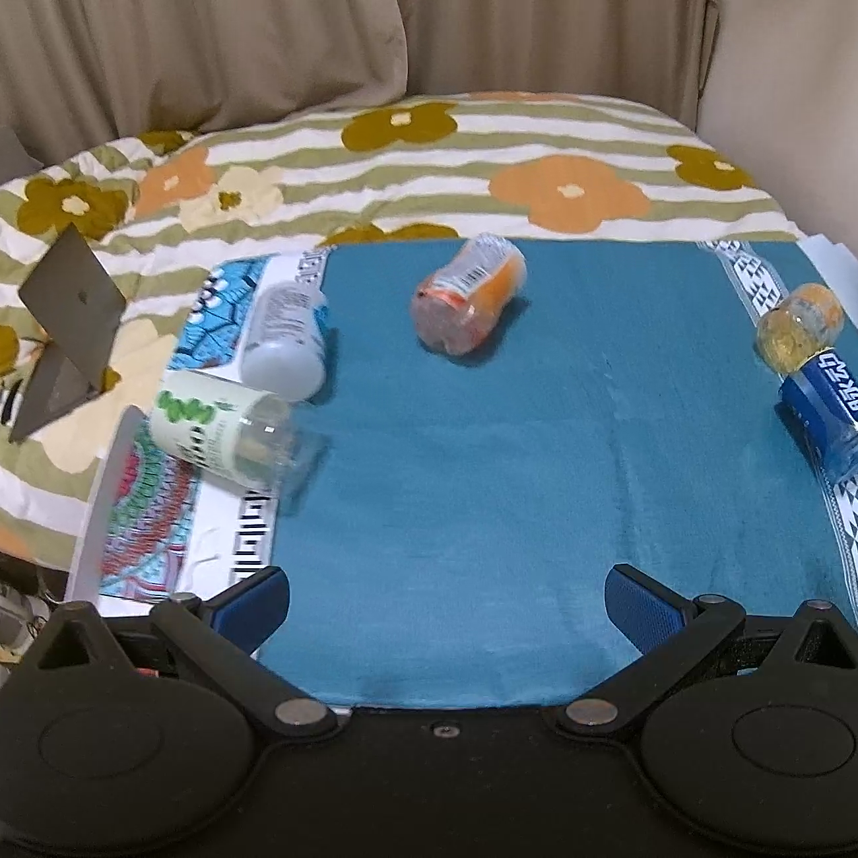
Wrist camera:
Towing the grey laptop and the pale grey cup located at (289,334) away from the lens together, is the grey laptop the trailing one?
no

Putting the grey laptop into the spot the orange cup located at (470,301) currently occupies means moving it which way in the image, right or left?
right

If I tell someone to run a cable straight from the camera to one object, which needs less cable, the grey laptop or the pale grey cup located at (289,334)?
the pale grey cup

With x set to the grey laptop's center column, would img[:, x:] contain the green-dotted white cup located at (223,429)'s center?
yes

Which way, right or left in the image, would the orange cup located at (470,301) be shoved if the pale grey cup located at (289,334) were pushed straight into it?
right

